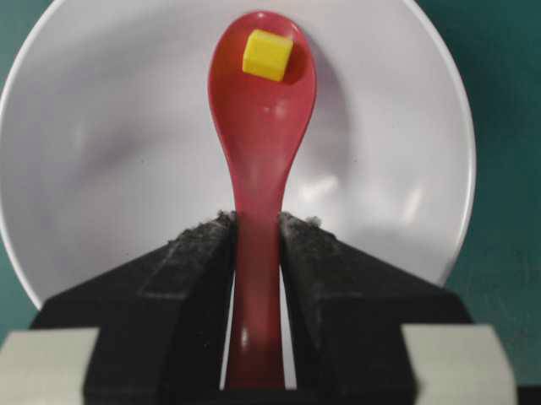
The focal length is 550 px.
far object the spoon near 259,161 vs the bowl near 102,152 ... The bowl
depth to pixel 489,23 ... 23 cm
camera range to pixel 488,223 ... 23 cm
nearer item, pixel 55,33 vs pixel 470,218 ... Pixel 55,33
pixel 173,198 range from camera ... 23 cm
